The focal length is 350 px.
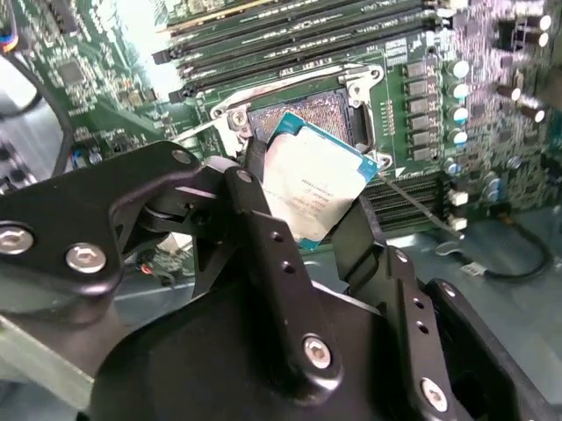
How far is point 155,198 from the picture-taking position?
0.328ft

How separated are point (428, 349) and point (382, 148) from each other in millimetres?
160

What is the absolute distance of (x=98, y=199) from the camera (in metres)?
0.077

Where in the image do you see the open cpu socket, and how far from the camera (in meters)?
[307,109], 0.206 meters

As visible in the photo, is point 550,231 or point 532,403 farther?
point 550,231

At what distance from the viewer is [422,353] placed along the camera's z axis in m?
0.078

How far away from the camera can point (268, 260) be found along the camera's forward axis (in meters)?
0.079

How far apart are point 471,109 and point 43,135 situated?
27.7 centimetres

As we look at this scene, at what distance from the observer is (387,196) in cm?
23.8

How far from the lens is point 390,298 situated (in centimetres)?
10.0

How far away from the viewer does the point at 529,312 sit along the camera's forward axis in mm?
183

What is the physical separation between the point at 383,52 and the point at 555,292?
0.163 m

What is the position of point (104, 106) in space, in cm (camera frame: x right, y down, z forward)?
(-10.6, -6.1, 20.9)

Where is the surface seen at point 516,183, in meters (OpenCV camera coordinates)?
(0.161, -0.016, 0.234)

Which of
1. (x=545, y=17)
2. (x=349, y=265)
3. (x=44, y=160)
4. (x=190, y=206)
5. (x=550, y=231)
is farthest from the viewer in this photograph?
(x=44, y=160)

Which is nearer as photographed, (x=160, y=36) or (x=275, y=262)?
(x=275, y=262)

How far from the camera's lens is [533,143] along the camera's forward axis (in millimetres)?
218
